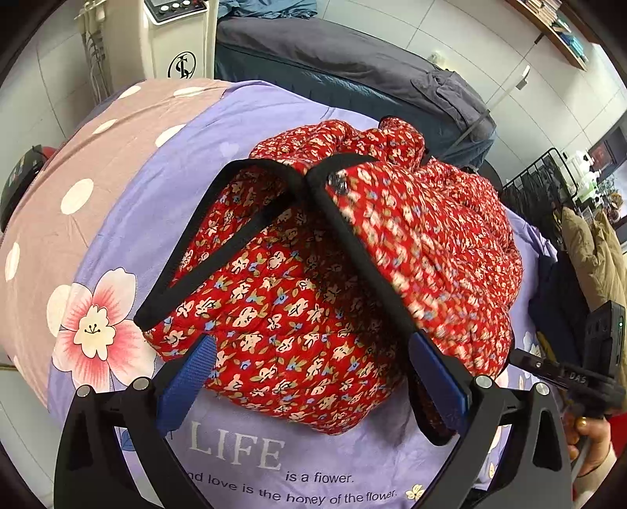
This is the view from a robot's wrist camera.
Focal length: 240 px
Given 2 metres, is the spot at (428, 115) nearer the camera than that? Return a boolean.
Answer: true
Quick one: depth of the spot at (467, 437)? Roughly is fine.
Answer: roughly 0.04 metres
depth from camera for the spot at (152, 125)
Roughly is fine.
Answer: roughly 0.31 metres
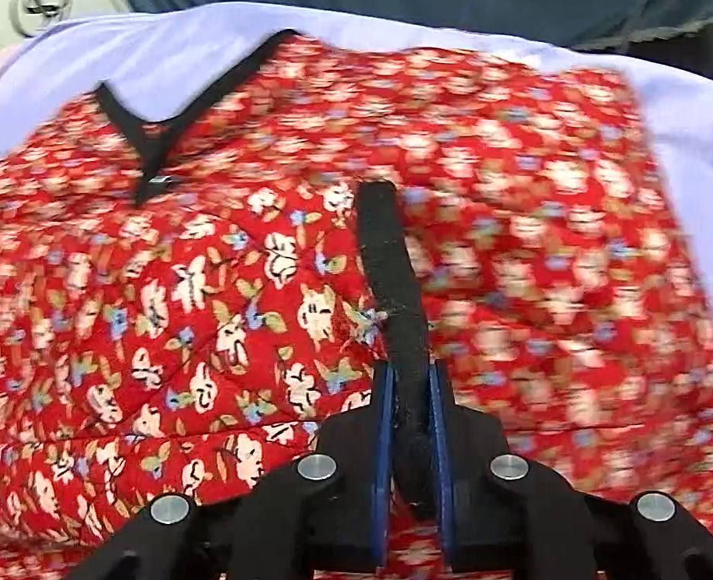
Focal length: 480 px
Given 0.17 metres, is the spot at (213, 552) nearer the camera than that? Return a boolean.
Answer: true
Quick one: depth of the spot at (342, 462)? Roughly is fine.
Answer: roughly 0.09 metres
depth from camera for the spot at (510, 470)
Roughly is fine.
Answer: roughly 0.08 metres
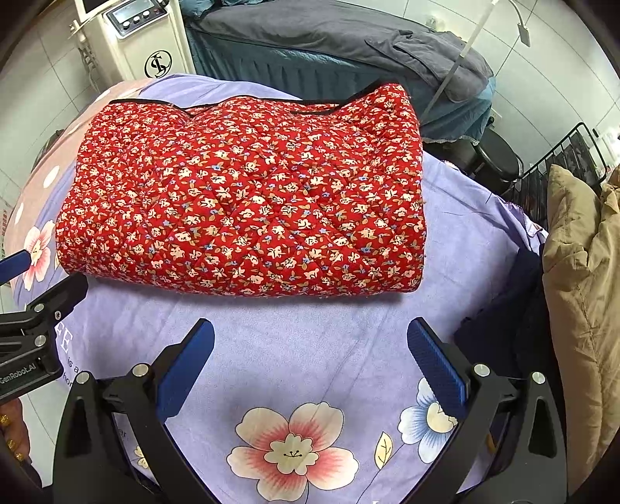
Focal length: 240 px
Given 0.7 metres, is the spot at (431, 228) nearer the camera than that? Return a boolean.
Answer: true
Quick one: depth of the spot at (309, 309)? Roughly is fine.
Answer: roughly 0.30 metres
depth from camera for the spot at (240, 324)
Roughly is fine.
Answer: roughly 0.28 metres
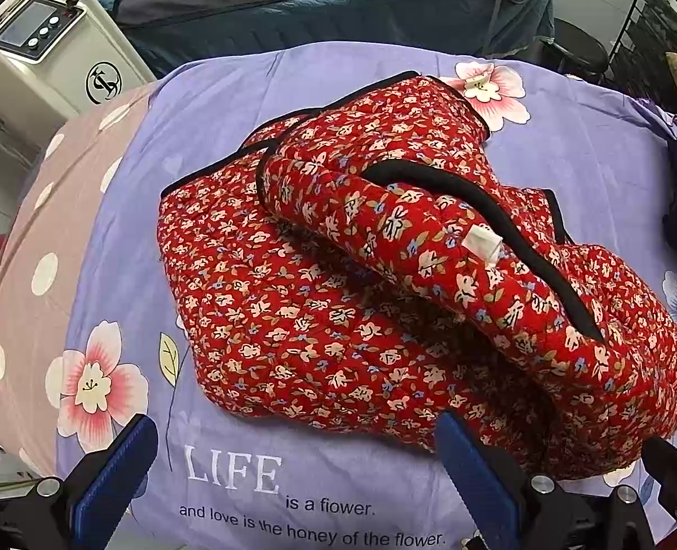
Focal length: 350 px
Given 0.11 metres, is the spot at (377, 366) nearer the camera than that? Return a boolean.
Answer: false
Quick one: depth of the spot at (489, 455)? Roughly is fine.
Answer: roughly 0.09 metres
depth from camera for the spot at (186, 296)
Roughly is fine.
Answer: roughly 0.29 metres
